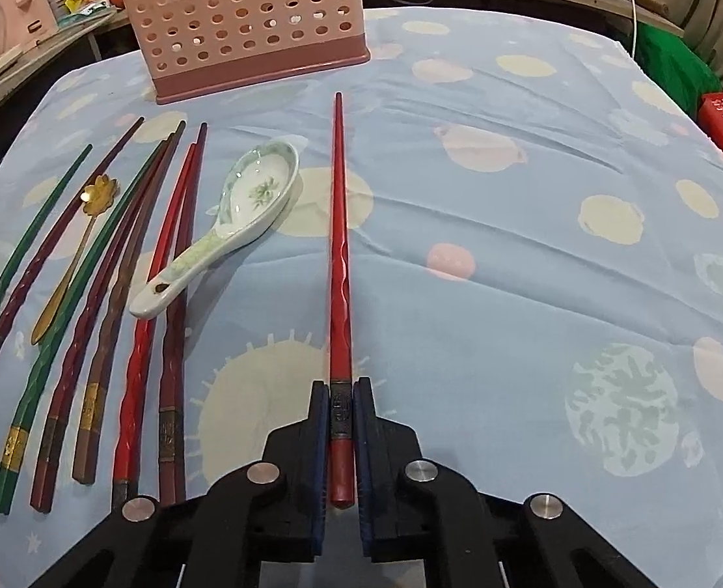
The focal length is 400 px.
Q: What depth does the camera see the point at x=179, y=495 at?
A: 0.109 m
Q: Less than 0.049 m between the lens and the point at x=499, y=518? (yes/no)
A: no
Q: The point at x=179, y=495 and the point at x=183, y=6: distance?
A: 0.312 m
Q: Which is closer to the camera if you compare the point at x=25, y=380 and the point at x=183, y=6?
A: the point at x=25, y=380
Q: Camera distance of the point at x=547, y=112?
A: 0.232 m
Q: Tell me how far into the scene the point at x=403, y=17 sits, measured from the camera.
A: 0.373 m
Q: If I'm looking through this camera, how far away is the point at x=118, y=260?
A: 0.177 m
